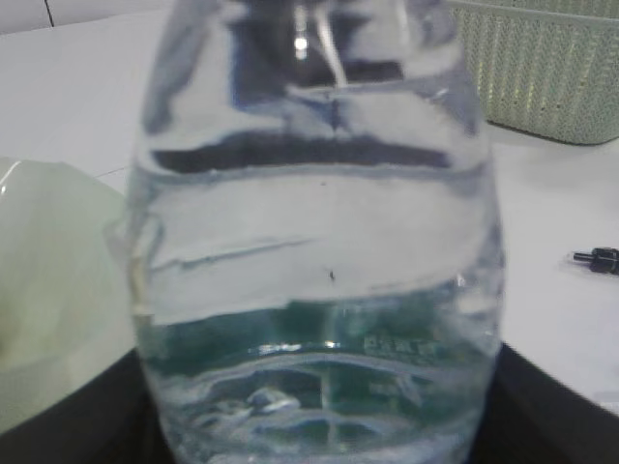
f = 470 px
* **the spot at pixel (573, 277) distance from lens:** 0.220 meters.
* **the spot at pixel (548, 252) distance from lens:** 0.235 meters.
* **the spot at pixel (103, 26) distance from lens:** 0.640 meters.
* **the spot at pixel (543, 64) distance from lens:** 0.346 meters.
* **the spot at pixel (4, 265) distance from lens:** 0.222 meters.
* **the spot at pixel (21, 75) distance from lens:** 0.468 meters.
